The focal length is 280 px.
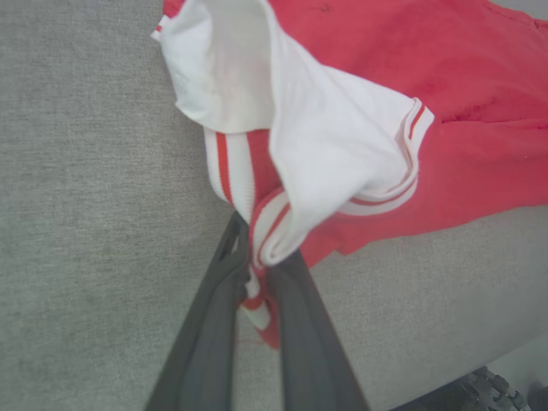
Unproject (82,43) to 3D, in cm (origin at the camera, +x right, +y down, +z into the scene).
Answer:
(-11.1, -9.4, 15.2)

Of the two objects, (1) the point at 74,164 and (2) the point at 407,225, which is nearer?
(1) the point at 74,164

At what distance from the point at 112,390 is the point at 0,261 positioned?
0.08 m

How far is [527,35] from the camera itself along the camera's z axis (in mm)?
289

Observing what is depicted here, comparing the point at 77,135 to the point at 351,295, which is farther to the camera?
the point at 351,295

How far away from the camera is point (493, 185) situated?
229 millimetres

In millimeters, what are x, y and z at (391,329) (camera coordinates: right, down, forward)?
(81, 85, 193)

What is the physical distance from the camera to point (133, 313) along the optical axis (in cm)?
14.1

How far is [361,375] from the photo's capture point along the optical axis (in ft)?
0.60

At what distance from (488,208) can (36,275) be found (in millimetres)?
308

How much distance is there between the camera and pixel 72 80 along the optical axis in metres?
0.15

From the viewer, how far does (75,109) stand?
5.69 inches

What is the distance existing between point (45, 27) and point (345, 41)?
190 millimetres

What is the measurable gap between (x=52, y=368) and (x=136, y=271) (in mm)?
57

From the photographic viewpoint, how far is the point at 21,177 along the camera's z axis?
5.20 inches

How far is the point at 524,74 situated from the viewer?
0.27 meters

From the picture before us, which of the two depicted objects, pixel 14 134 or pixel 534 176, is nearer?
pixel 14 134
